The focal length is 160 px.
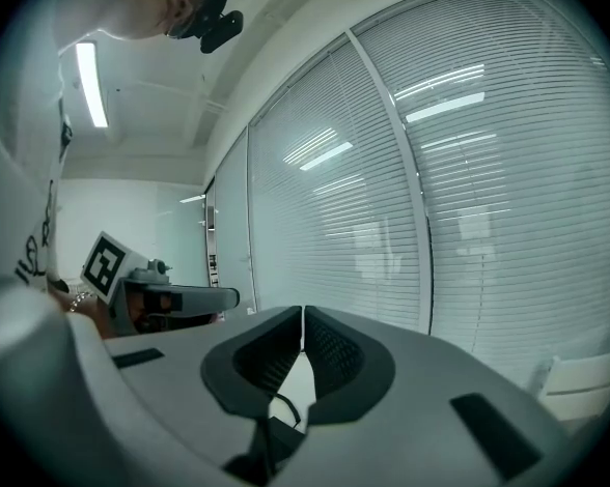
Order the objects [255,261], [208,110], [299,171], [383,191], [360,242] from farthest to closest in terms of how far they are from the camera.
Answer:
[208,110], [255,261], [299,171], [360,242], [383,191]

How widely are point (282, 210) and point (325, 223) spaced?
0.998 feet

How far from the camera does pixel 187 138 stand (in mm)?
2216

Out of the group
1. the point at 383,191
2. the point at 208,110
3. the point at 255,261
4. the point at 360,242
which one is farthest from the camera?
the point at 208,110

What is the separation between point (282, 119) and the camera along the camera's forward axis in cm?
82.9

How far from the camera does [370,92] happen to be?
434 mm

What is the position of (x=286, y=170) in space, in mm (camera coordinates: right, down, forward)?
(-103, -408, 818)

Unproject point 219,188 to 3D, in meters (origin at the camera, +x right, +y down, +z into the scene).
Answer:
(-1.079, -0.685, 1.760)

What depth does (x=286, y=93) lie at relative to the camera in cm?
79.2

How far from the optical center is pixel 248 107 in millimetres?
1167

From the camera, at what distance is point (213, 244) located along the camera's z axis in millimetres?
2705

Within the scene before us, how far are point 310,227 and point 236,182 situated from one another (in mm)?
1036

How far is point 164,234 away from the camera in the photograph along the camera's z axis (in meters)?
2.214

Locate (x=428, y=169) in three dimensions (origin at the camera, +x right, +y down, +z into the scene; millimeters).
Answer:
(366, -215, 358)

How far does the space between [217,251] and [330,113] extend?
6.248ft

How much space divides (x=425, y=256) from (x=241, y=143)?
1.639m

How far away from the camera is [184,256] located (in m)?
2.415

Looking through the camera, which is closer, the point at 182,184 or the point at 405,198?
the point at 405,198

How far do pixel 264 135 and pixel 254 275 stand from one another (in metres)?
1.047

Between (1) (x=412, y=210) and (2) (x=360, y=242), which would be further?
(2) (x=360, y=242)

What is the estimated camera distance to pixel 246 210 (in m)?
1.173

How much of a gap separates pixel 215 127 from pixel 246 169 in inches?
80.81

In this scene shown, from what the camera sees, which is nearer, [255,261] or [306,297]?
[306,297]
